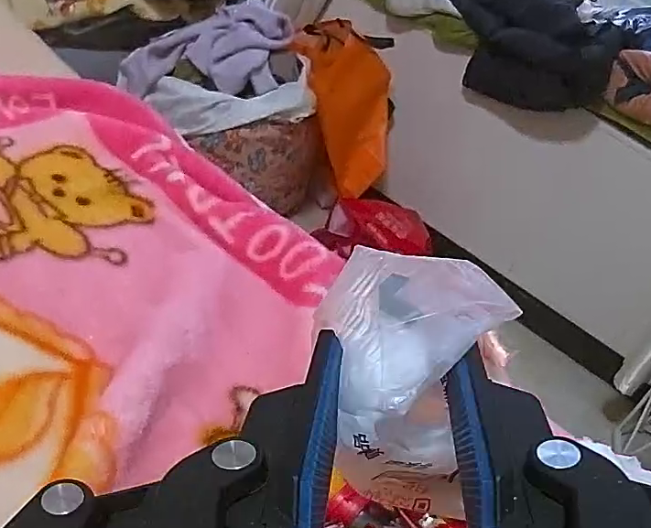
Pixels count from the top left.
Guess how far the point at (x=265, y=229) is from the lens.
50 cm.

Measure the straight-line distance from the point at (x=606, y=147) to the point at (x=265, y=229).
122 cm.

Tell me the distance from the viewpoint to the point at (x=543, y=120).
146 cm.

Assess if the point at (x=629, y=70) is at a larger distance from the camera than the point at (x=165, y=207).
Yes.

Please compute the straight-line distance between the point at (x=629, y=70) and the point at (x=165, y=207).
132 cm.

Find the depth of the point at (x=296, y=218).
167 cm.

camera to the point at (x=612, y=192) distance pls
138 cm.

